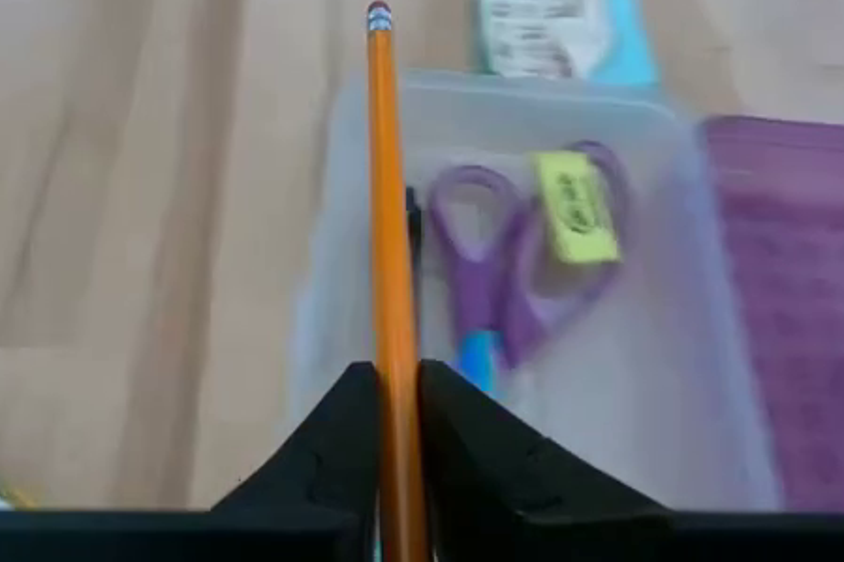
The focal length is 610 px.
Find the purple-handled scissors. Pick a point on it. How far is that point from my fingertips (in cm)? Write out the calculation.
Where the fingertips would meet: at (393, 385), depth ≈ 10.9 cm
Purple-handled scissors: at (508, 318), depth ≈ 20.6 cm
Ahead = object depth - fingertip depth = 20.6 - 10.9 = 9.7 cm
Right of the fingertips ≈ 4.9 cm
Down from the fingertips ≈ -0.6 cm
Distance = √(ahead² + right² + down²) = √(9.7² + 4.9² + (-0.6)²) = 10.9 cm
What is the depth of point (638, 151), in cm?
23.6
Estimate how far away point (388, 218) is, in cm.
12.1
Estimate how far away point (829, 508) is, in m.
0.189
